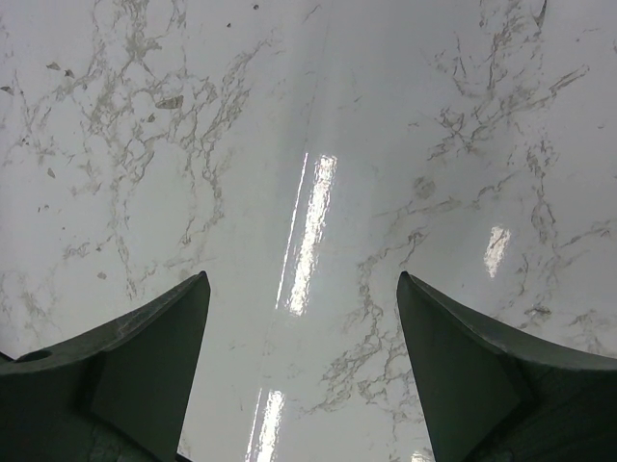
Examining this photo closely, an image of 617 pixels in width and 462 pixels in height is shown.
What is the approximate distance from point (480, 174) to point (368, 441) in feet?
0.645

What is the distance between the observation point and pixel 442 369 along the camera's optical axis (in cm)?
10.2

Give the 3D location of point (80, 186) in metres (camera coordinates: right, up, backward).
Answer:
(-0.199, 0.040, -0.328)

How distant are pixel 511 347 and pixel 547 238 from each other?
0.158 meters

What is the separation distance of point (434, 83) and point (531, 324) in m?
0.150

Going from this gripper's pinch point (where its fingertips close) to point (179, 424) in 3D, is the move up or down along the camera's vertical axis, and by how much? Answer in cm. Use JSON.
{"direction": "down", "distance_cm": 3.9}

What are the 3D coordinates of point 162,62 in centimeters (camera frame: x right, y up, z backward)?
(-10.7, 12.6, -27.8)

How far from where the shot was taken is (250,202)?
0.269 metres

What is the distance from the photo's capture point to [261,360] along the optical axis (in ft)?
0.944

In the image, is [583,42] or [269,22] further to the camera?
[269,22]

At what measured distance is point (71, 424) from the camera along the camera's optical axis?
64 mm

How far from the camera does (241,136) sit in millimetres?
264

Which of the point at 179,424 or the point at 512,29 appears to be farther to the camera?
the point at 512,29

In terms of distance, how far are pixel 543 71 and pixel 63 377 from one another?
0.237 meters

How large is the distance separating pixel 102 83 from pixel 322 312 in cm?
25.2

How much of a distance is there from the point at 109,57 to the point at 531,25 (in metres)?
0.292

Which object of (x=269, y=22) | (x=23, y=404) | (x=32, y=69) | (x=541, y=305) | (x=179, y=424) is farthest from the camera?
(x=32, y=69)

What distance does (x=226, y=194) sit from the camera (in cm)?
27.6

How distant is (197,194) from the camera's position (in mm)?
285

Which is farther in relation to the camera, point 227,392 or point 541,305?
point 227,392

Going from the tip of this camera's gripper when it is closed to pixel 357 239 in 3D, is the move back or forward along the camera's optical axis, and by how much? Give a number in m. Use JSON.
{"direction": "forward", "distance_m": 0.096}

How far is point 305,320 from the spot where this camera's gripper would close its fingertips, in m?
0.127

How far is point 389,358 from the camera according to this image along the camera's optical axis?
25.0 centimetres

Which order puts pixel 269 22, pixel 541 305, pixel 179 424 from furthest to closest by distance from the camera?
1. pixel 269 22
2. pixel 541 305
3. pixel 179 424

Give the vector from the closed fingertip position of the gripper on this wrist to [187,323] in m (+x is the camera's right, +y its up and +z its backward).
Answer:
(-0.037, -0.009, 0.026)

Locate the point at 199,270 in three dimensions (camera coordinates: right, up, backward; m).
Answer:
(-0.084, -0.031, -0.296)

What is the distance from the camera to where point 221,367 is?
303 mm
